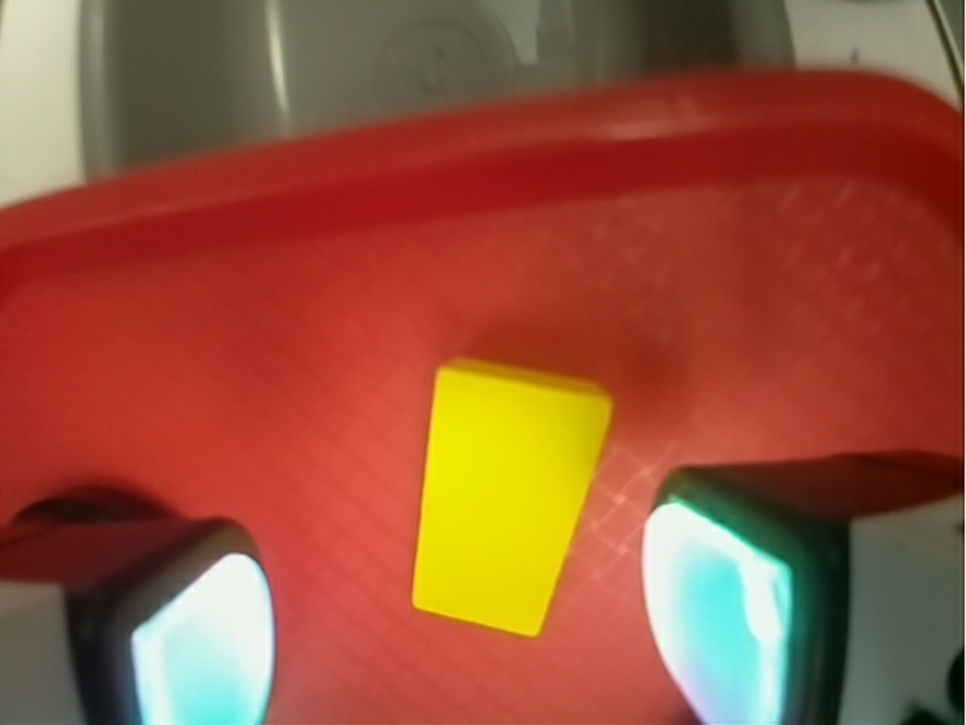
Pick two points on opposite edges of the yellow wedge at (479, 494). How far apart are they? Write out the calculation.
True size ≈ 3.0 cm
Endpoints: (422, 483), (579, 514)
Size in pixels = sqrt((579 - 422)^2 + (514 - 483)^2) = 160 px
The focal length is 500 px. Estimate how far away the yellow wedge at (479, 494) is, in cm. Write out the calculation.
Depth = focal length * true size / size in pixels = 500 * 3.0 / 160 = 9.4 cm
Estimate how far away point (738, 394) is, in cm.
10.3
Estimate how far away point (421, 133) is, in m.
0.095
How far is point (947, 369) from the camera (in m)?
0.097
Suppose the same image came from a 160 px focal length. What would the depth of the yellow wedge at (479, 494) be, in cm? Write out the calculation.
Depth = focal length * true size / size in pixels = 160 * 3.0 / 160 = 3.0 cm
